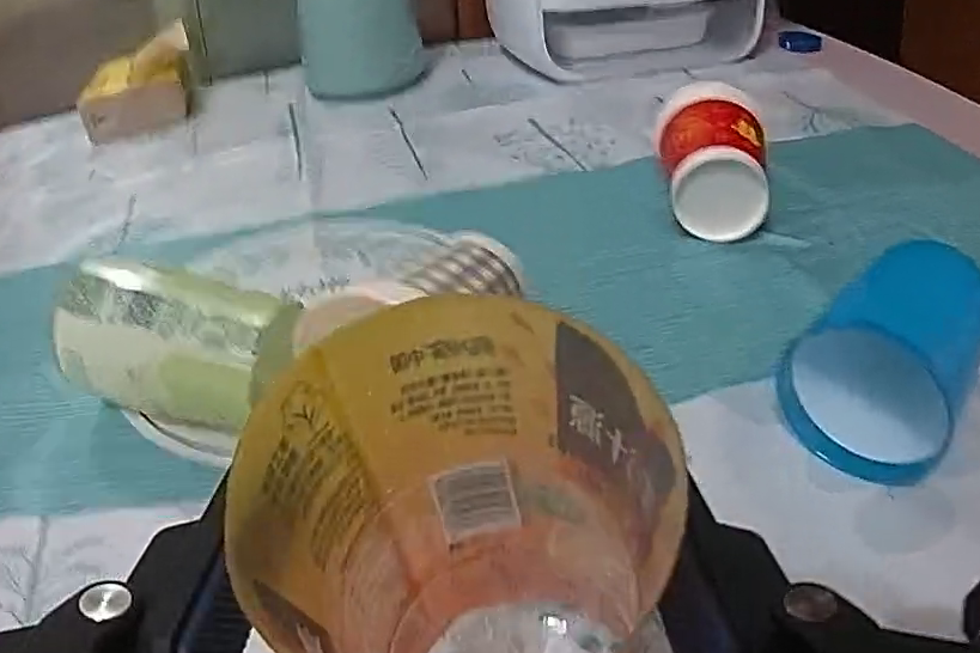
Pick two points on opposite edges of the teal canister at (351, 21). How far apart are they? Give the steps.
Actual span ≈ 10.9 cm
Endpoints: (298, 27), (414, 14)
Apparent span = √((414 − 298)² + (27 − 14)²) = 117 px
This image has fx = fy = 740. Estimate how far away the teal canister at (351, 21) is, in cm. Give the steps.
Depth = focal length × actual span ÷ apparent span = 740 × 10.9 ÷ 117 = 68.9 cm
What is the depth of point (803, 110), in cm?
57.2
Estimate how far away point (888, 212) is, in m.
0.414
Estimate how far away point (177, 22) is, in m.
0.737
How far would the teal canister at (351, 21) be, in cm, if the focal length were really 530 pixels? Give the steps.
Depth = focal length × actual span ÷ apparent span = 530 × 10.9 ÷ 117 = 49.4 cm
